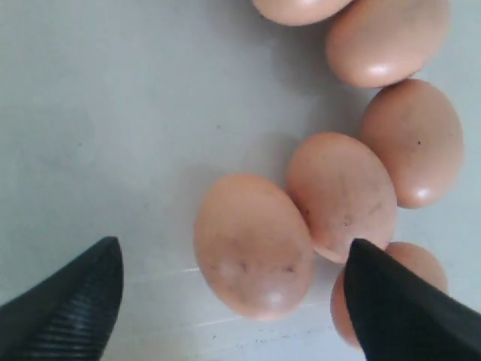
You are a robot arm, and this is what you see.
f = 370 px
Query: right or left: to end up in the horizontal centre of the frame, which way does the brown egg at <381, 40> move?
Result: Left.
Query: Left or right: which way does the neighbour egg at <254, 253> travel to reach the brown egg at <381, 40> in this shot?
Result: Right.
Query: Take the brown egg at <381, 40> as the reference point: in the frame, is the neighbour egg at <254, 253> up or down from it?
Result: Down.
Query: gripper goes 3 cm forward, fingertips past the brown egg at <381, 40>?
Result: No.
